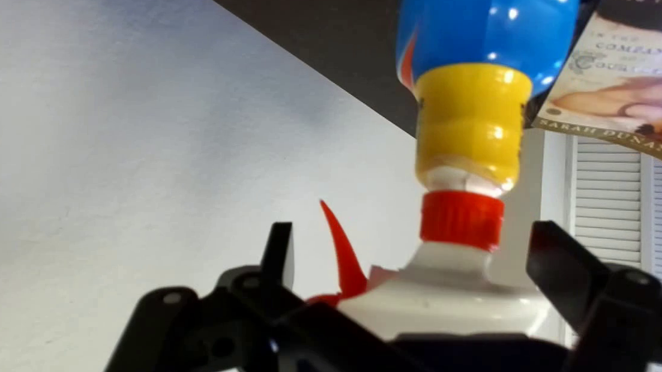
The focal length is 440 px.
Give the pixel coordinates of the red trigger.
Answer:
[347,256]

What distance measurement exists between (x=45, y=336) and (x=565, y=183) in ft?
4.801

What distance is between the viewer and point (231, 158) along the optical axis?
2.365 feet

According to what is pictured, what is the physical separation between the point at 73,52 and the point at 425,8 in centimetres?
52.0

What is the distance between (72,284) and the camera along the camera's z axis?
0.540 metres

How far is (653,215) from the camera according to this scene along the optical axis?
1425 millimetres

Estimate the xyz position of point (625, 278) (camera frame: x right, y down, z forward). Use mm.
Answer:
(76, 24, 115)

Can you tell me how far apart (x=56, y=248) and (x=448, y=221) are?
1.702 ft

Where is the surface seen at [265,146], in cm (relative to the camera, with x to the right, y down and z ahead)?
(-11.6, -7.0, 77.5)

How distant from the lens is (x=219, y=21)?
71.0cm

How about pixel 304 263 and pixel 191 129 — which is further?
pixel 304 263

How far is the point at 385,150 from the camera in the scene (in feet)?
3.380

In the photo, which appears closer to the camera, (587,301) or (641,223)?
(587,301)

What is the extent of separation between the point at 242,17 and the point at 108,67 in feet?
0.848

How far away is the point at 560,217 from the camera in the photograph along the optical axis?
1404 mm

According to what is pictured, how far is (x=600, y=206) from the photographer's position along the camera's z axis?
1.477 m

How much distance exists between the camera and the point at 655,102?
1.121 ft

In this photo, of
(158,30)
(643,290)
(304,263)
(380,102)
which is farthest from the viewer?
(304,263)
